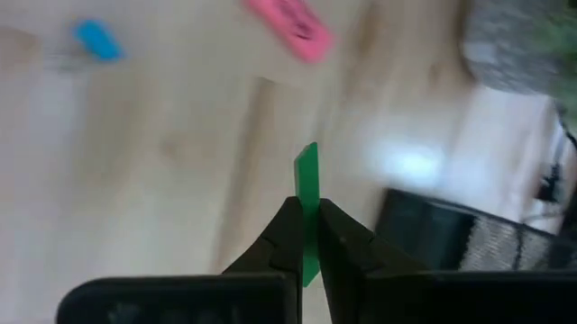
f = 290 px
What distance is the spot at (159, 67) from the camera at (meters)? 0.133 meters.
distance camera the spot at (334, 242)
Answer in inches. 3.1 inches.
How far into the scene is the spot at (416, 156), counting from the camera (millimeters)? 215 millimeters.
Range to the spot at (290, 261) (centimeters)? 6.2 centimeters.
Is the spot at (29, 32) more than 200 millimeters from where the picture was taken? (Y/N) N.
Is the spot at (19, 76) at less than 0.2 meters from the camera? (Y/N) Y.
